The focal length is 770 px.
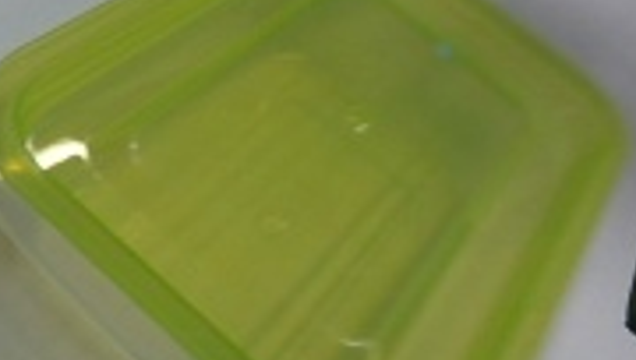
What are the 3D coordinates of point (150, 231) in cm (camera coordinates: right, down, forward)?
(-4.3, 1.3, 19.0)

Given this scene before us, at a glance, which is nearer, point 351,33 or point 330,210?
point 330,210

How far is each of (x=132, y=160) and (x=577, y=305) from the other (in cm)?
14.1

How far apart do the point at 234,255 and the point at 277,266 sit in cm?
1.2

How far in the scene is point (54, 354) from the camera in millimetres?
161

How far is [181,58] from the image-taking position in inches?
9.03

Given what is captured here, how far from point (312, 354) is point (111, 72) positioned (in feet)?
0.308

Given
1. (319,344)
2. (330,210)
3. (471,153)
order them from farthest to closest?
1. (471,153)
2. (330,210)
3. (319,344)

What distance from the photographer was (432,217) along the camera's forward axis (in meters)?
0.241

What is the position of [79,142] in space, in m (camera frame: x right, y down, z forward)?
(-0.063, -0.010, 0.195)

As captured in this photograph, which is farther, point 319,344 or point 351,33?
point 351,33

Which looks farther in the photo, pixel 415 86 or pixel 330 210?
pixel 415 86

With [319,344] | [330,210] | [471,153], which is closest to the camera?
[319,344]

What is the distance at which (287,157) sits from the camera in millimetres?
228

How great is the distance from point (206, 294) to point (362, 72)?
0.110 meters

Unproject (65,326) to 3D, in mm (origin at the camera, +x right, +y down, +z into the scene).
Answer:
(-56, 33, 166)

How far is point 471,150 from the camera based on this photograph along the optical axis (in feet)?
0.878

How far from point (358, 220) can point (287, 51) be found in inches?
2.58

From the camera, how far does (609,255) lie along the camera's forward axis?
0.270m

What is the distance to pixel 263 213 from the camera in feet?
0.693

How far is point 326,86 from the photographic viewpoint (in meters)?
0.254

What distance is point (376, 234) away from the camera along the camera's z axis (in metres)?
0.226
